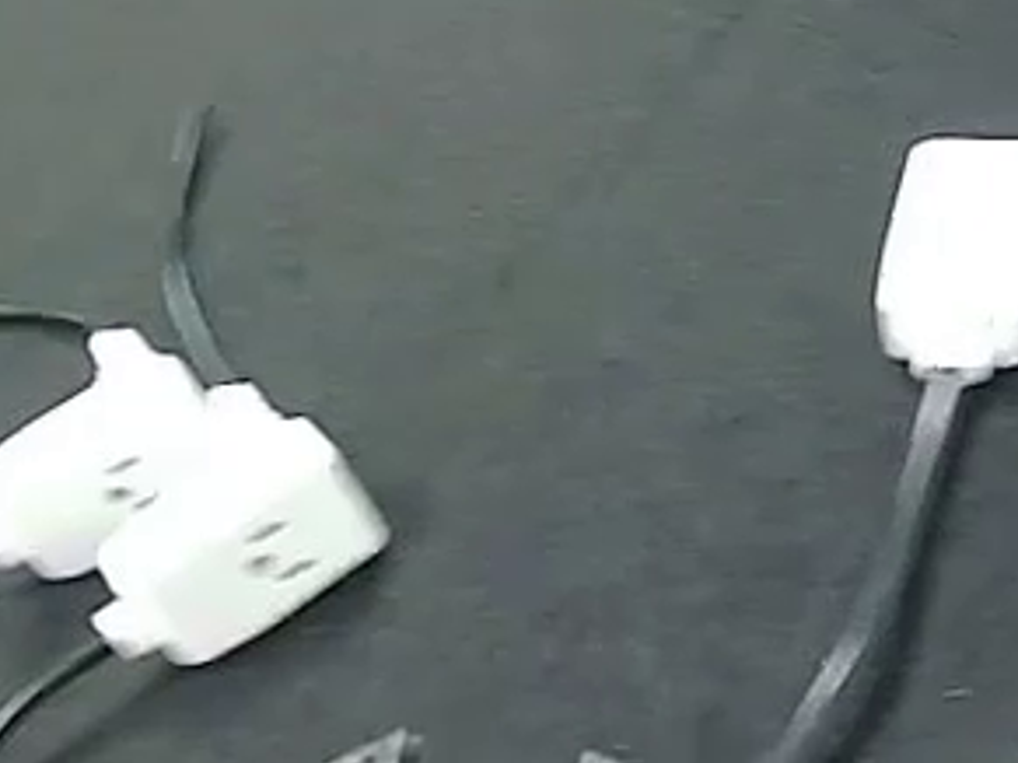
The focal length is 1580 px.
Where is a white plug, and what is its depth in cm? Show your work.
Pixel: (977, 239)
Opposite edges: (964, 380), (986, 143)
Size in pixels = √((986 − 964)² + (380 − 143)²) = 238 px
True size ≈ 5.1 cm
Distance = focal length × true size ÷ size in pixels = 1580 × 5.1 ÷ 238 = 33.9 cm
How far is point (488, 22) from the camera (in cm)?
44.2
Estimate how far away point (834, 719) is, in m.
0.28
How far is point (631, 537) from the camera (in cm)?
32.2
